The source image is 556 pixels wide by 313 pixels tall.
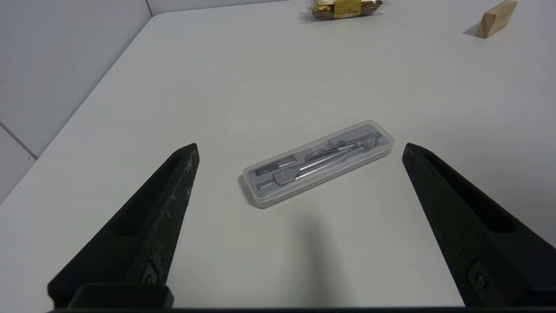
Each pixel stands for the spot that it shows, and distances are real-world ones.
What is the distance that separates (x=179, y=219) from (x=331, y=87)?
316 mm

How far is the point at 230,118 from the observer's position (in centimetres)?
35.2

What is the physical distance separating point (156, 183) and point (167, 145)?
0.828ft

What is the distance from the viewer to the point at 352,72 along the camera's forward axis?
391mm

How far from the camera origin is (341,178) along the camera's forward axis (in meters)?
0.271

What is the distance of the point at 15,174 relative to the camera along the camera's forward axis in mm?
314

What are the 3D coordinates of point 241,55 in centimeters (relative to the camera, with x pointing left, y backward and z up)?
(5.9, -46.0, 16.8)

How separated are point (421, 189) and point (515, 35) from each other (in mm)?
465

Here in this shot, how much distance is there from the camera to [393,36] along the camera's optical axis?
45.0 cm

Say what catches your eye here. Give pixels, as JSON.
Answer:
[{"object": "clear compass case", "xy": [319, 162]}]

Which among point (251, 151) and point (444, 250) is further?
point (251, 151)

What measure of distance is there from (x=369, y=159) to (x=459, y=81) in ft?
0.608

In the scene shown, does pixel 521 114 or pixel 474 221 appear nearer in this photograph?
pixel 474 221

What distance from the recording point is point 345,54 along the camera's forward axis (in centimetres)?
42.8

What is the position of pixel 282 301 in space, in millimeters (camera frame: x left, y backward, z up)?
(-4, -203, -104)

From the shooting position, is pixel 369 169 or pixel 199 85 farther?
pixel 199 85

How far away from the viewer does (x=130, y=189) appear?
0.955 ft

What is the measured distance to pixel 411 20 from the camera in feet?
1.579
